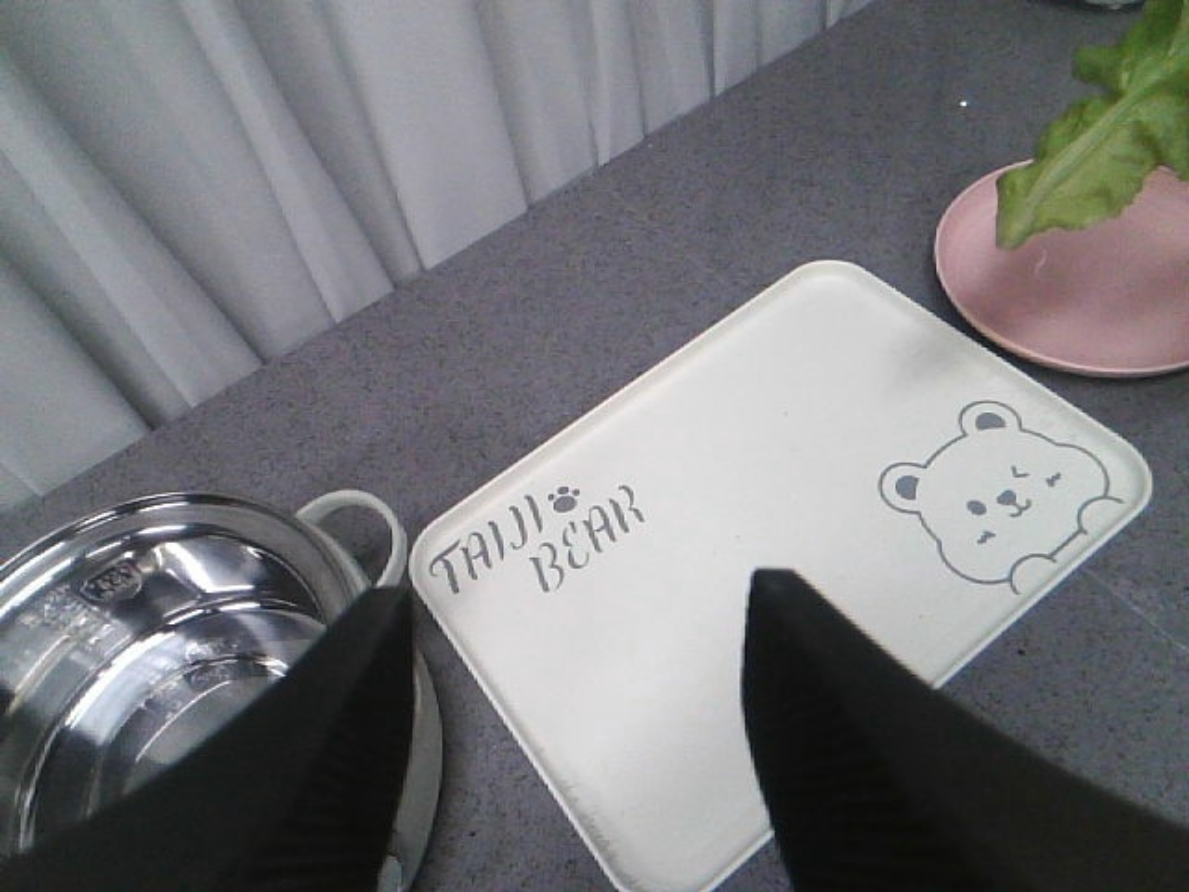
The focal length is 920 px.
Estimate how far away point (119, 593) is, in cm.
50.8
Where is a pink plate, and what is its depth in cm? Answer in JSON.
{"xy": [1091, 301], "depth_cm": 61.3}
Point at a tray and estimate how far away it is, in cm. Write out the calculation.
Position in the image: (836, 437)
Edges: (520, 742), (1028, 379)
Span in the image = √((1028 − 520)² + (742 − 379)²) = 624 px
True span ≈ 37.8 cm
Distance = focal length × true span ÷ span in the image = 920 × 37.8 ÷ 624 = 55.7 cm
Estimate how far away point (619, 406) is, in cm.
63.3
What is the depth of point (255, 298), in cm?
70.9
